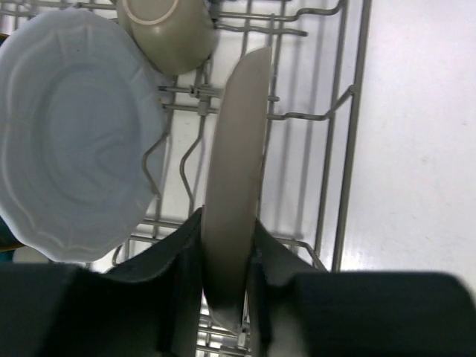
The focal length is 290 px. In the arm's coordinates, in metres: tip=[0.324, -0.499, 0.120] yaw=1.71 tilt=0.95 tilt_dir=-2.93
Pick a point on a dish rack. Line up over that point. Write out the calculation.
Dish rack: pixel (248, 24)
Going straight down, the gripper lands at: (225, 215)
Gap right in the picture ≈ 0.005 m
Gap up in the picture ≈ 0.157 m
Picture right, in the arm's axes = (cos(yaw), sin(yaw)) = (cos(1.71), sin(1.71)) = (-0.139, 0.990)
Picture up, in the arm's axes = (-sin(yaw), cos(yaw)) = (-0.990, -0.139)
Move = gap right × picture right + gap up × picture up = 0.005 × (-0.139, 0.990) + 0.157 × (-0.990, -0.139) = (-0.156, -0.017) m
Goal = tip + move = (0.324, -0.499) + (-0.156, -0.017) = (0.168, -0.516) m
Length of the move = √((-0.156)² + (-0.017)²) = 0.157 m
Lined up before moving (within 0.02 m)? 0.157 ≥ 0.02, so no
